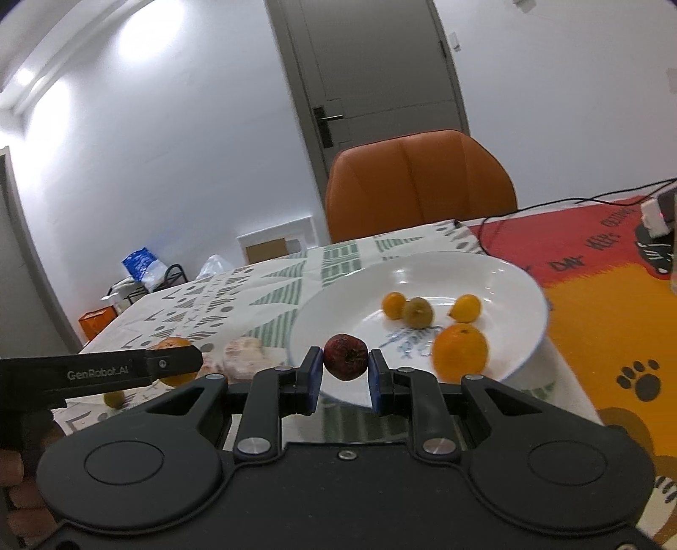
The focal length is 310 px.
From where the picture was taken, the point at (254, 126) is about 155 cm away.
The camera sees the dark red fruit seen at (346, 356) at a depth of 13 cm.
The estimated distance from the point at (194, 130) to the point at (78, 315) is 203 cm.
The camera sees the point at (78, 315) at a depth of 209 cm.
The camera is separated from the point at (521, 78) by 84 cm.
